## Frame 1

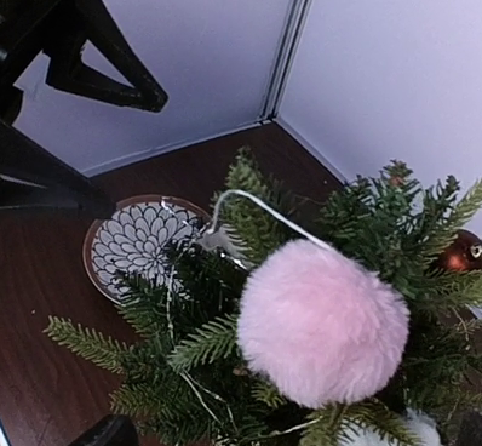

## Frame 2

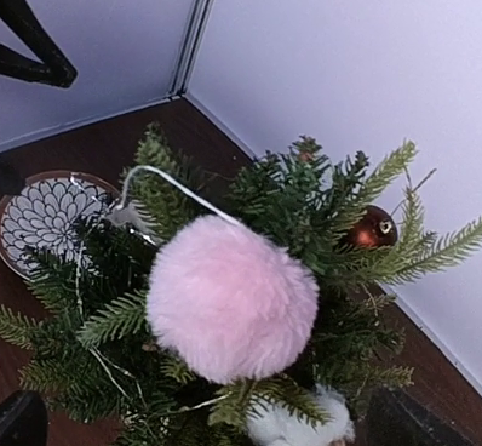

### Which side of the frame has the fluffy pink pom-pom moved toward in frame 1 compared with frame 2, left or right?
right

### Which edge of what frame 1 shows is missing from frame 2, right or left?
left

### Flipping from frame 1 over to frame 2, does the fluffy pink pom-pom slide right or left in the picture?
left

